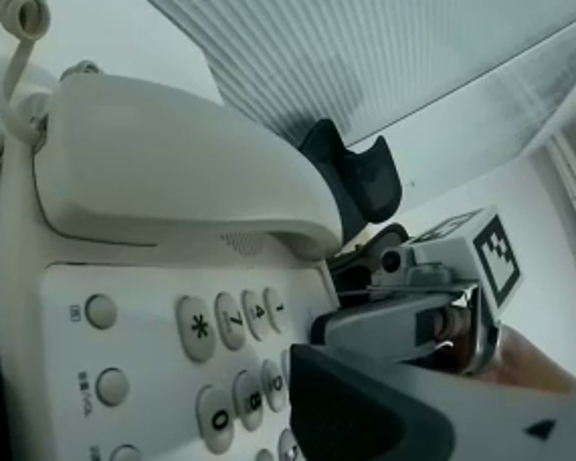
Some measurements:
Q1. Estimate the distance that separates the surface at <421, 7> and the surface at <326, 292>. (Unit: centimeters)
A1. 72.7cm.

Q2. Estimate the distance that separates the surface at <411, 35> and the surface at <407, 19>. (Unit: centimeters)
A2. 6.3cm.

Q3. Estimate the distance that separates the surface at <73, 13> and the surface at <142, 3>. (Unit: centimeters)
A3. 16.6cm.

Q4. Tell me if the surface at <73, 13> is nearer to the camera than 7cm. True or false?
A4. False.

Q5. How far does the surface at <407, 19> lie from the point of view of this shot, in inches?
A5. 24.9in.

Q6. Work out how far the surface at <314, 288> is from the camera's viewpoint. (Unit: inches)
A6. 6.9in.

